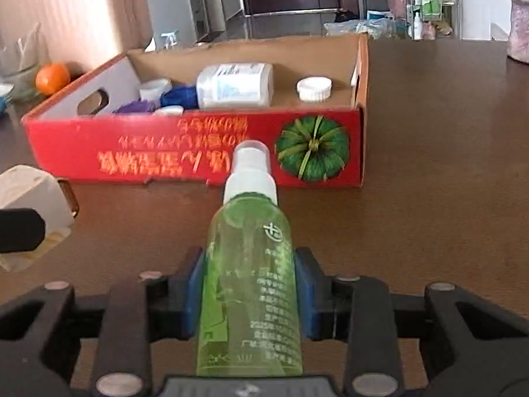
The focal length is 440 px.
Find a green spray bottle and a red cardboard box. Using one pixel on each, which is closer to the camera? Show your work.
Green spray bottle: pixel (249, 320), depth ~ 10.5 cm
Red cardboard box: pixel (307, 137), depth ~ 32.0 cm
Comparison: 10.5 < 32.0
Answer: green spray bottle
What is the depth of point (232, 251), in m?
0.127
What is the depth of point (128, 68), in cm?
56.7
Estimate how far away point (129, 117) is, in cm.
35.2
